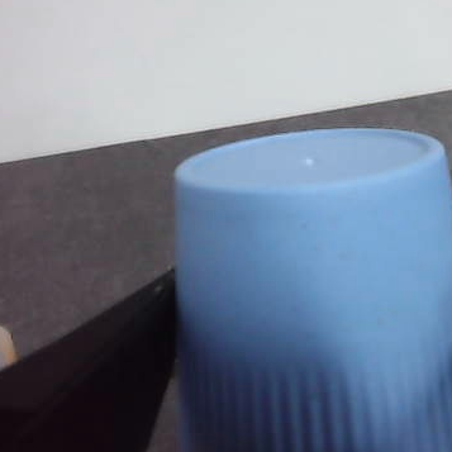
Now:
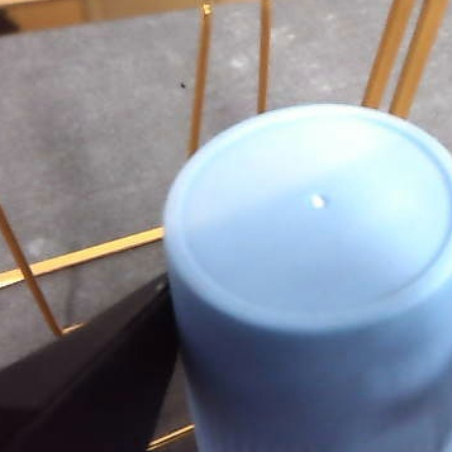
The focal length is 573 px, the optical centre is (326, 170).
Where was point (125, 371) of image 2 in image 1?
on the gripper
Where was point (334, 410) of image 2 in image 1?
moved
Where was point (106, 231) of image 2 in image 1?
out of view
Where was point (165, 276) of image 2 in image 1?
on the gripper
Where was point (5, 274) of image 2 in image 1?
out of view
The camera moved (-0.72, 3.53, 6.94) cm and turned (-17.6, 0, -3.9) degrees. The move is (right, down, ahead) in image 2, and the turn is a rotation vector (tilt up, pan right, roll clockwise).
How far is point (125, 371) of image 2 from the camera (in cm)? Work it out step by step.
Same point in image 1: it moves with the camera, so can't triangulate
Depth ≈ 10.0 cm
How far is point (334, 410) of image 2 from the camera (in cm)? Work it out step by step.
Same point in image 1: it moved, so can't triangulate
Depth ≈ 9.2 cm
